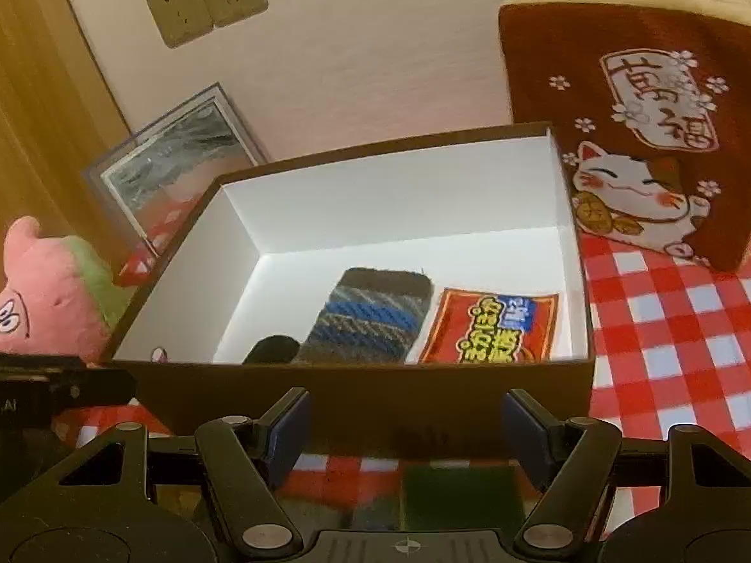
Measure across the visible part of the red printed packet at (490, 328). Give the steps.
Physical size ~ 10.3 cm
Opposite edges: (430, 325), (553, 333)
Size in the image = sqrt((553 - 430)**2 + (333 - 325)**2) = 123 px
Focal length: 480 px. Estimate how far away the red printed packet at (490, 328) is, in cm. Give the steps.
Depth = focal length * physical size / size in the image = 480 * 10.3 / 123 = 40.2 cm
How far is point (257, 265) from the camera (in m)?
0.54
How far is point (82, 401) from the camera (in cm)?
17.1
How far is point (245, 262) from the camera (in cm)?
51.9
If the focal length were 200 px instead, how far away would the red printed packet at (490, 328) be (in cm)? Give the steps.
Depth = focal length * physical size / size in the image = 200 * 10.3 / 123 = 16.7 cm
